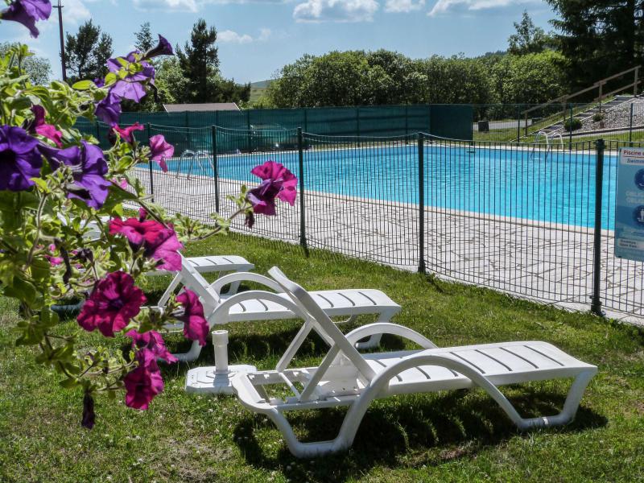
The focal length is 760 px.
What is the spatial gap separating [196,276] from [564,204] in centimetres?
1321

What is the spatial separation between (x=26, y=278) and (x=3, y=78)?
19.7 inches

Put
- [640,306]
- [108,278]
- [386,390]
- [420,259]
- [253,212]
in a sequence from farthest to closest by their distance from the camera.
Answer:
[420,259] → [640,306] → [386,390] → [253,212] → [108,278]

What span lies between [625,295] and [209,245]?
5.34m

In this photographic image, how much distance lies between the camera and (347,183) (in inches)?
761

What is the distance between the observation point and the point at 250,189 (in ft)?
7.28

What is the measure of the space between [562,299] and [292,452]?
12.1 ft

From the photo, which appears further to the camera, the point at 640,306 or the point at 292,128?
the point at 292,128

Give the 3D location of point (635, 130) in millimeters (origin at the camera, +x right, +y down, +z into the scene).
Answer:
(10049, -3547, 24469)

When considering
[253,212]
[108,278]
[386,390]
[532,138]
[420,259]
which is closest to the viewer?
[108,278]

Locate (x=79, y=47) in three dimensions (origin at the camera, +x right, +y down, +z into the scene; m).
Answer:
(-20.96, -16.79, 65.94)

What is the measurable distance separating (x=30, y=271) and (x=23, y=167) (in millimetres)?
489

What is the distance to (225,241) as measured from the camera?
33.9 feet

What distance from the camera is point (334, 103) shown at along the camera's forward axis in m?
42.8

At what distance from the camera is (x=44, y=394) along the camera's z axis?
4.95 m

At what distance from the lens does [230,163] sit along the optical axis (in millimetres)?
18203

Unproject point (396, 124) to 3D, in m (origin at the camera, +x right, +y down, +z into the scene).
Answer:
(3.08, -4.84, 31.56)

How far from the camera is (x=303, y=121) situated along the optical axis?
29.0m

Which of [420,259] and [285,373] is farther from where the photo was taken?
[420,259]

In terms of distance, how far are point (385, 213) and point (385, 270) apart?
3.74 metres

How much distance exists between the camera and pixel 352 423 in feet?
13.1

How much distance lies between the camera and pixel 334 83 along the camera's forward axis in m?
42.2

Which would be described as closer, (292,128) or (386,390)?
(386,390)
